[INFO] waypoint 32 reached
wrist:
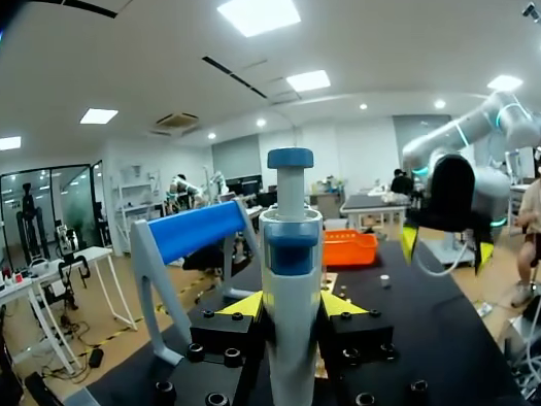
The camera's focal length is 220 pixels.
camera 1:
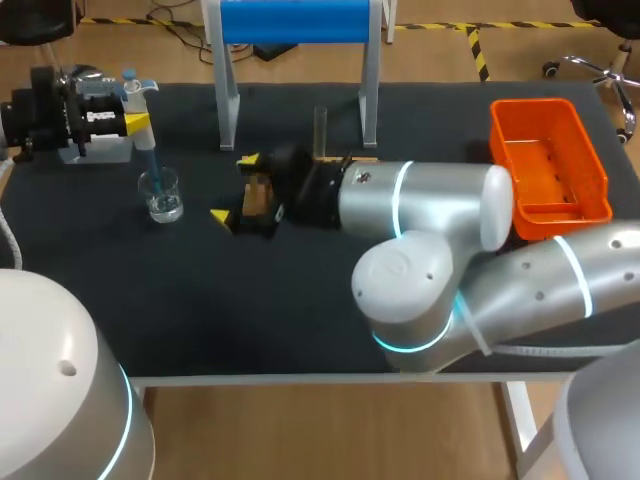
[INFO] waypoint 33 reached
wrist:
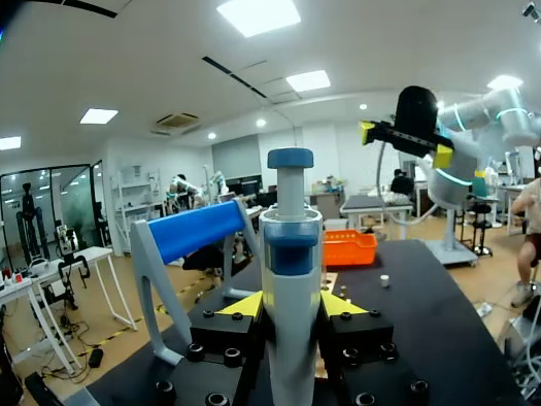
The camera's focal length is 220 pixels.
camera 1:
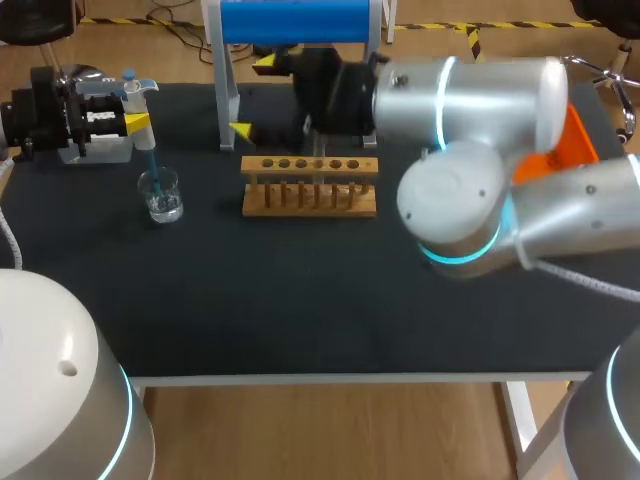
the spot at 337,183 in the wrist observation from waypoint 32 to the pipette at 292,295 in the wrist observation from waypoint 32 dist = 440 centimeters
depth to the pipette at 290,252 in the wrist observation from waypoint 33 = 8 centimeters
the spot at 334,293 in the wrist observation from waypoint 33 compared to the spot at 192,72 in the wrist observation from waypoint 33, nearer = the spot at 334,293 in the wrist observation from waypoint 33
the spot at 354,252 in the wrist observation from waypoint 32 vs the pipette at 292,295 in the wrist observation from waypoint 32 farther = the spot at 354,252 in the wrist observation from waypoint 32
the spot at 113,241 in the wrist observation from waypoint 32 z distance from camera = 391 centimeters
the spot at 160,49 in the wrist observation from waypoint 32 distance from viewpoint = 167 centimeters
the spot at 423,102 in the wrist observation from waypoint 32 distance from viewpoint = 350 centimeters
